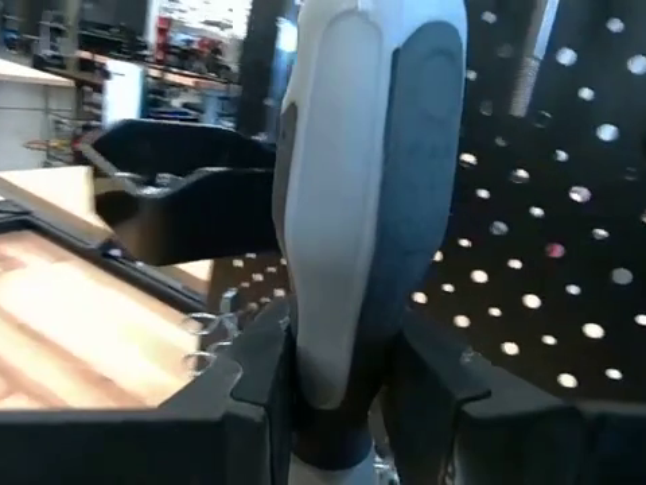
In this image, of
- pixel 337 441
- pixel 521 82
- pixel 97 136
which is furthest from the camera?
pixel 97 136

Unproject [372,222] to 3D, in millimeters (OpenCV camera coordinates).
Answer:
(8, -3, 72)

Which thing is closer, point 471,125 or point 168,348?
point 471,125

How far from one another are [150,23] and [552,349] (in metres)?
4.060

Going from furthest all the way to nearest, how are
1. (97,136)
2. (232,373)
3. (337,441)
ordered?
(97,136) → (337,441) → (232,373)

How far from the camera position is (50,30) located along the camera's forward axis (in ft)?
11.307

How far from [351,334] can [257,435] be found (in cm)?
3.6

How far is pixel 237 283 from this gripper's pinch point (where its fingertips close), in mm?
254

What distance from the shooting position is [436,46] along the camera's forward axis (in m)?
0.067

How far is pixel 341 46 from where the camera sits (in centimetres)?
6.6

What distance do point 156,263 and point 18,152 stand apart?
11.802ft

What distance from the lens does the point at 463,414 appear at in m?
0.062

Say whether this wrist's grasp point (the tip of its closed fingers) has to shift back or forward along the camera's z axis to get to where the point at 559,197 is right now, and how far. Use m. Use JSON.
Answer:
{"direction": "forward", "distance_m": 0.081}

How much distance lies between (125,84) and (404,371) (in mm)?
1983

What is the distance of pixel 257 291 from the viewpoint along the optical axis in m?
0.338

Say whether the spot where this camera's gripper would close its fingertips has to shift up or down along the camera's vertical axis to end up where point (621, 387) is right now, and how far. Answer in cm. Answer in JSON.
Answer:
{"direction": "down", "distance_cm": 4.0}

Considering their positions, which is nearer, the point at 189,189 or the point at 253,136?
the point at 189,189

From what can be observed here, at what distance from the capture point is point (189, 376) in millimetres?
445

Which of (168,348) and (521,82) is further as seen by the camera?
(168,348)

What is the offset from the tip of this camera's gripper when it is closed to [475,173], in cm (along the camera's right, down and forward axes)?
(6.9, -5.1, 10.4)

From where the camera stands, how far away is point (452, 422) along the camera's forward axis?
0.214ft

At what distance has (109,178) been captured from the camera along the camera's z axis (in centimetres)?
21.6

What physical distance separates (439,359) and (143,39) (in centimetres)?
405.7

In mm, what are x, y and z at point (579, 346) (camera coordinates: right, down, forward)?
(107, 44, 190)

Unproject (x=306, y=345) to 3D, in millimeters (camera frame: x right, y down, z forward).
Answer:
(-3, 20, 84)

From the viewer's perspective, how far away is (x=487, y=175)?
21.0cm

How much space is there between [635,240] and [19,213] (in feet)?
2.524
